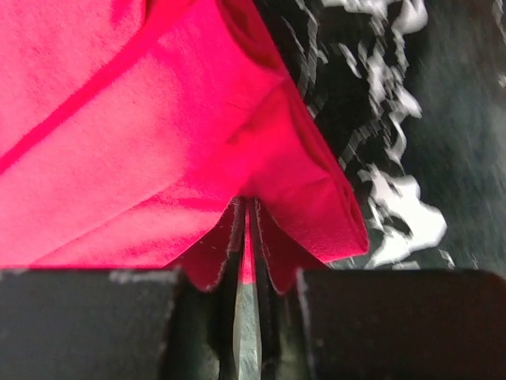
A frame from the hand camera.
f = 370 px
**Question:** How far should I advance the hand so its fingertips are level with the red cloth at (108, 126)? Give it in mm. Number only.
**Answer:** 21

**Question:** Would lining up on the red cloth mean heading right? Write 1 for yes and 0 for no.
**Answer:** 0

